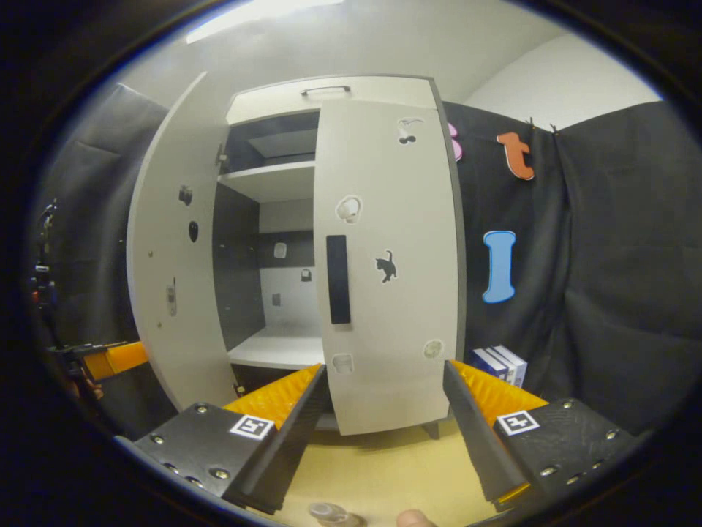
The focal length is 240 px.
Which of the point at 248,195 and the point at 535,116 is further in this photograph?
the point at 535,116

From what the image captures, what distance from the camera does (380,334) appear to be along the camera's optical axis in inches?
14.45

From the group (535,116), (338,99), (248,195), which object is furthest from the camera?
(535,116)

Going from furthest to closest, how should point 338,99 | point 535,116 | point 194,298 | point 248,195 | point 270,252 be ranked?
point 535,116 → point 270,252 → point 248,195 → point 338,99 → point 194,298

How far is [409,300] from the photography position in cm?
37.3

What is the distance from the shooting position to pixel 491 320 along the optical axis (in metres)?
0.796

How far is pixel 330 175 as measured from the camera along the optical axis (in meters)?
0.352

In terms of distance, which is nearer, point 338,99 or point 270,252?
point 338,99

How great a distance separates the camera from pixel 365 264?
36.3 cm

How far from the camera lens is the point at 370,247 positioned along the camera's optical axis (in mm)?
364

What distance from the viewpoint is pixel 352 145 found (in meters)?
0.355

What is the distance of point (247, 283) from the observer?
0.606 meters

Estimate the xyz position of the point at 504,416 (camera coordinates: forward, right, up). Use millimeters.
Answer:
(59, 58, -70)

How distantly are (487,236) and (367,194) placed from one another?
63.4 cm

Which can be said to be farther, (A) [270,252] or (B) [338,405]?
(A) [270,252]

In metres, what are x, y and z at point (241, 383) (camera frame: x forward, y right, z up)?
(0.447, -0.272, -0.317)

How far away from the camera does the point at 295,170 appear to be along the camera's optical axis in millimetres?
449

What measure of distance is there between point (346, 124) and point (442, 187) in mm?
219

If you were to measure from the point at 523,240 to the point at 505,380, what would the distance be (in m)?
0.639

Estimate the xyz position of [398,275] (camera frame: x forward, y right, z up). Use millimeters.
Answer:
(370, 76, -22)

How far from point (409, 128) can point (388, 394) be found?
1.883ft

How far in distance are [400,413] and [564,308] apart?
3.226ft

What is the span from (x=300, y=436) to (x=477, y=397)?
0.091 metres
